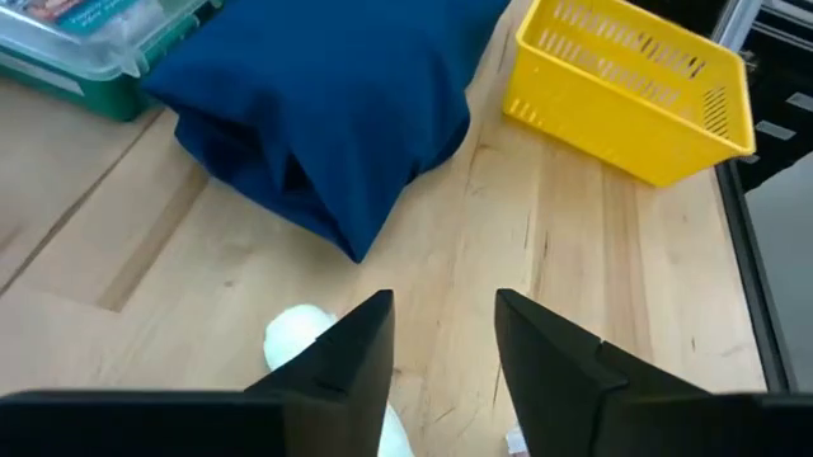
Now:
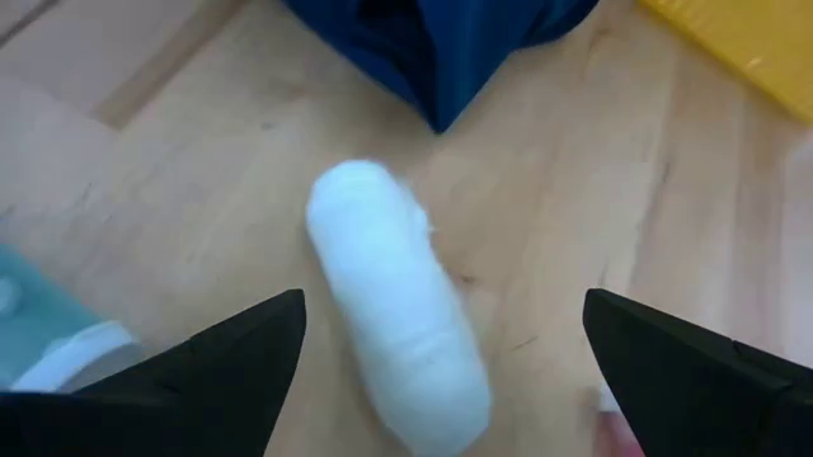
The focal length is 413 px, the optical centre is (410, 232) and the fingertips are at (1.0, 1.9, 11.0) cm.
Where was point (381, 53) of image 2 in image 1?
[307, 211]
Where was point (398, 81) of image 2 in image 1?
[321, 230]
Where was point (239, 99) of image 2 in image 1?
[205, 267]
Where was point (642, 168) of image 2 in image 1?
[524, 253]
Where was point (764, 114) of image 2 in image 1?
[619, 184]
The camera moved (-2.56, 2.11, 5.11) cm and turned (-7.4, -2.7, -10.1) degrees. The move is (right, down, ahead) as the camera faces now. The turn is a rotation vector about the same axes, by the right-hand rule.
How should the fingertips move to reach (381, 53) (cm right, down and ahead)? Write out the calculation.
In image 1: (307, 211)
Lens distortion: small
Corrected for the turn = (307, 211) rotated by (7.4, 2.7, 10.1) degrees = (336, 141)
Disparity in y = 141 - 53 = 88 px
Pixels from centre = 141 - 232 = -91 px
Depth = (focal length * move down - pixels from centre * move ahead) / disparity = (413 * 2.11 - (-91) * 5.11) / 88 = (871.43 - (-465.01)) / 88 = 1336.44 / 88 = 15.2 cm
Right of the camera = (x - centre x) * depth / focal length = (381 - 410) * 15.2 / 413 = -1.1 cm
Down from the camera = (y - centre y) * depth / focal length = (53 - 232) * 15.2 / 413 = -6.6 cm
From the fingertips = (right, down, depth) - fingertips = (-1.1, -6.6, 15.2) - (1.0, 1.9, 11.0) = (-2.1, -8.5, 4.2) cm
Is that point where the fingertips would close? no
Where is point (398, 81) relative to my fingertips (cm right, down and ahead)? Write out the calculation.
In image 1: (321, 230)
Lens distortion: small
Corrected for the turn = (321, 230) rotated by (7.4, 2.7, 10.1) degrees = (347, 163)
Disparity in y = 163 - 81 = 82 px
Pixels from centre = 163 - 232 = -69 px
Depth = (focal length * move down - pixels from centre * move ahead) / disparity = (413 * 2.11 - (-69) * 5.11) / 82 = (871.43 - (-352.59)) / 82 = 1224.02 / 82 = 14.9 cm
Right of the camera = (x - centre x) * depth / focal length = (398 - 410) * 14.9 / 413 = -0.4 cm
Down from the camera = (y - centre y) * depth / focal length = (81 - 232) * 14.9 / 413 = -5.4 cm
From the fingertips = (right, down, depth) - fingertips = (-0.4, -5.4, 14.9) - (1.0, 1.9, 11.0) = (-1.4, -7.3, 3.9) cm
Is that point where the fingertips would close? no
